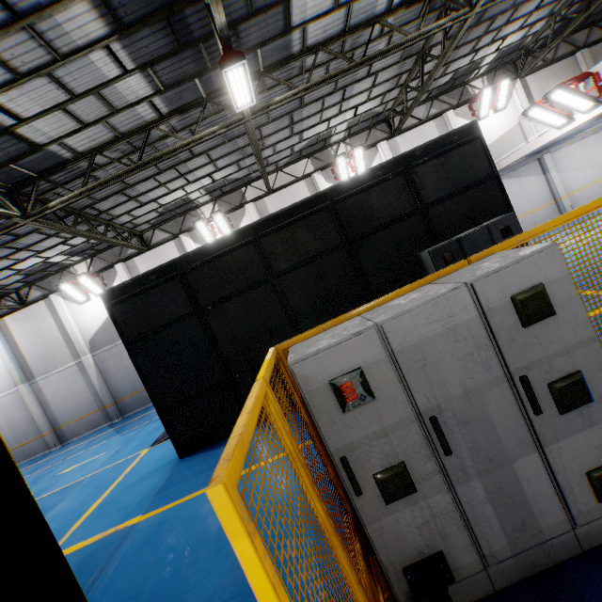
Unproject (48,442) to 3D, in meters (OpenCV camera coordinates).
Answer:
(-14.36, 8.05, 17.11)

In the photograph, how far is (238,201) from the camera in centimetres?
1689

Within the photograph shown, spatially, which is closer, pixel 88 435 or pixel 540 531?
pixel 540 531

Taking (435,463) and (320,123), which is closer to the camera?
(435,463)

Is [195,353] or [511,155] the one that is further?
[511,155]

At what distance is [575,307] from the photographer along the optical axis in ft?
6.97

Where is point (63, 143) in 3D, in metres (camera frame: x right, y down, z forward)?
(-6.78, -4.50, 8.59)

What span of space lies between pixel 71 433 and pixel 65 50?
18864mm

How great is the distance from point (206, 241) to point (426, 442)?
16.4 metres

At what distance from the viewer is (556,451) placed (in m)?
2.17

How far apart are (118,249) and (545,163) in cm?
2433

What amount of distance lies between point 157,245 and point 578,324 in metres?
18.1

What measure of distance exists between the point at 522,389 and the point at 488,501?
33.5 inches

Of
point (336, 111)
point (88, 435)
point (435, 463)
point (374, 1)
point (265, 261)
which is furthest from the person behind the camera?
point (88, 435)

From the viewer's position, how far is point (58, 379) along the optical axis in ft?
56.4

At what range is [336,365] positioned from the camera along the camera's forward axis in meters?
2.12

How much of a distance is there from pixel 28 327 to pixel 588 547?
2297cm

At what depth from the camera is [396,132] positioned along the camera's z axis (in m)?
16.3

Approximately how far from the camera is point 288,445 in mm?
1791

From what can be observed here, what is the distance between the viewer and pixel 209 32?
7.31m

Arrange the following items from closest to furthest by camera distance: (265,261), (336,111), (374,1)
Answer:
(265,261), (374,1), (336,111)

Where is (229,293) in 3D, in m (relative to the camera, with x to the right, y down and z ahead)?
(-1.76, -0.17, 7.37)

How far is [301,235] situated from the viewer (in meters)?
7.32
